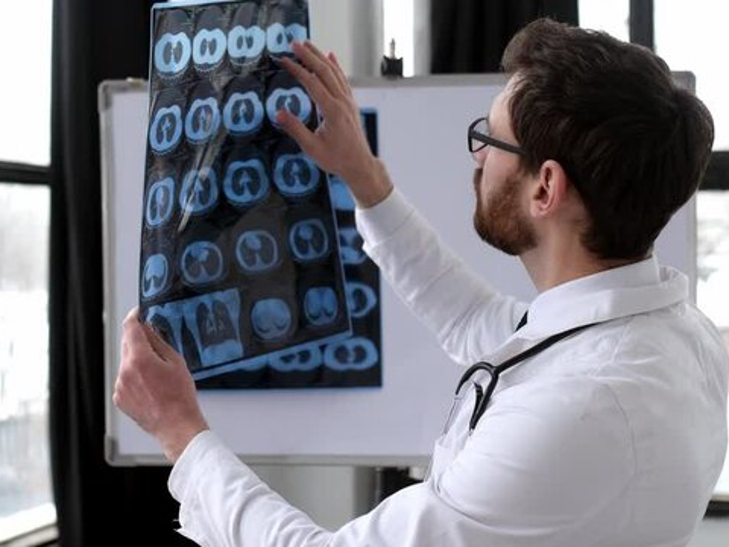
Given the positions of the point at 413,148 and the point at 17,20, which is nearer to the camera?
the point at 413,148

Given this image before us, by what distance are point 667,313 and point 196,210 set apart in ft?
2.12

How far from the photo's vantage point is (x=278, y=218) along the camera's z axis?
148 cm

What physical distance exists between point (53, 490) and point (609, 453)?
186 centimetres

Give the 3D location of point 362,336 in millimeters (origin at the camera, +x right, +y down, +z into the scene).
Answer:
(-4, 119, 1859)

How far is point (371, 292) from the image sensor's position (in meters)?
1.87

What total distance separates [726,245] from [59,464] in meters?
1.82

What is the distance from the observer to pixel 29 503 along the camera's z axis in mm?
2565

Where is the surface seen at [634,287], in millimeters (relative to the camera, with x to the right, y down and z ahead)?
(288, 15, 1066)

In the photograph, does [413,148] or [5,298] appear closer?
[413,148]

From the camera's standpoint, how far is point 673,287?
109cm

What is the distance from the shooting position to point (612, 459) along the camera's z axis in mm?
923

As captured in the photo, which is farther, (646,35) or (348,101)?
(646,35)

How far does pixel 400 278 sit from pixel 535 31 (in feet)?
1.67

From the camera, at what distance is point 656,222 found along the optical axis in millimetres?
1081

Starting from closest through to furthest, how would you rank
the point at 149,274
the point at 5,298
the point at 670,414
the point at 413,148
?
the point at 670,414 < the point at 149,274 < the point at 413,148 < the point at 5,298

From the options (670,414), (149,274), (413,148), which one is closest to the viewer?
(670,414)

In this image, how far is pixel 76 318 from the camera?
242 centimetres

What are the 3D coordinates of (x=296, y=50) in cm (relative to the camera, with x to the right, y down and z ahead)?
(-9, -30, 133)

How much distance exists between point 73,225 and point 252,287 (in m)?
1.10

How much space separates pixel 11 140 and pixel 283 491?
1.15 m

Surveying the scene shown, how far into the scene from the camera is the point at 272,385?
1852mm

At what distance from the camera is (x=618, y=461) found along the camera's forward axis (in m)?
0.93
